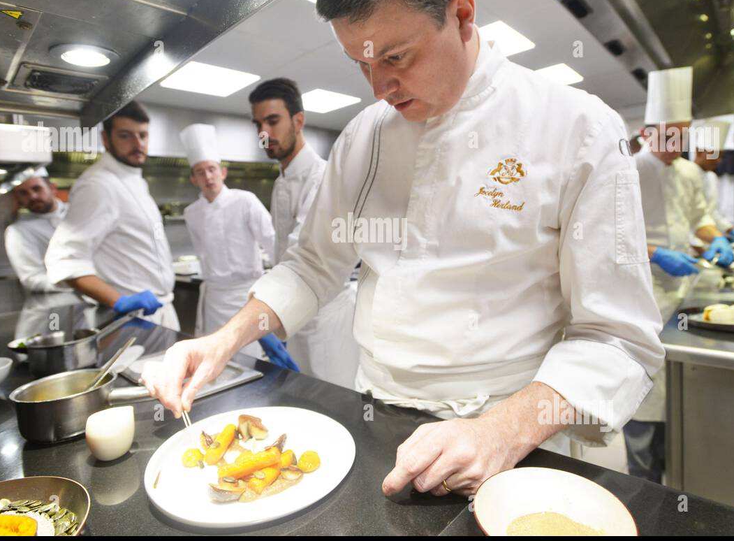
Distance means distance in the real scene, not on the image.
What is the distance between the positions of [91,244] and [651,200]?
3638mm

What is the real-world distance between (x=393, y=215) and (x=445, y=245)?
0.58 ft

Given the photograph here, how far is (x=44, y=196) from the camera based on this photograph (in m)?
4.26

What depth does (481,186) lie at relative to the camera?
0.88m

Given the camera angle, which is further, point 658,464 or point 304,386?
point 658,464

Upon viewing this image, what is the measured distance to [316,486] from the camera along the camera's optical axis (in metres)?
0.63

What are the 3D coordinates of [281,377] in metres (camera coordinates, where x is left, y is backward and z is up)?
(0.23, -1.12, -0.29)

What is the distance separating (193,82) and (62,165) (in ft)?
8.05

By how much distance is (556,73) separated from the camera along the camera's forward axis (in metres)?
4.48

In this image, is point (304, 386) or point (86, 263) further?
point (86, 263)

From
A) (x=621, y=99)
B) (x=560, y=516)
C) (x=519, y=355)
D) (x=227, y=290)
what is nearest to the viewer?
(x=560, y=516)

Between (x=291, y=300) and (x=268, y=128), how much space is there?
178 centimetres

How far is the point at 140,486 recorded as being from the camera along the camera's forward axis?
2.26ft

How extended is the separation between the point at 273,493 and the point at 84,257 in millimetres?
2324

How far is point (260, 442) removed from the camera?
802 mm

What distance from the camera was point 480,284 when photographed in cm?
88

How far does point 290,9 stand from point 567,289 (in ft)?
10.5

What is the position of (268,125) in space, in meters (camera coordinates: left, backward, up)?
(0.62, -2.55, 0.91)

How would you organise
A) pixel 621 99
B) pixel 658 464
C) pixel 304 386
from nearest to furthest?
pixel 304 386
pixel 658 464
pixel 621 99

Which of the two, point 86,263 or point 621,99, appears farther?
point 621,99

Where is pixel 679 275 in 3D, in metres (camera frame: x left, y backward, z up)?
(-1.74, -2.25, -0.02)

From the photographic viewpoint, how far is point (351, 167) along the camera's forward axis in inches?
44.6

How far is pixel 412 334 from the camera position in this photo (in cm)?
91
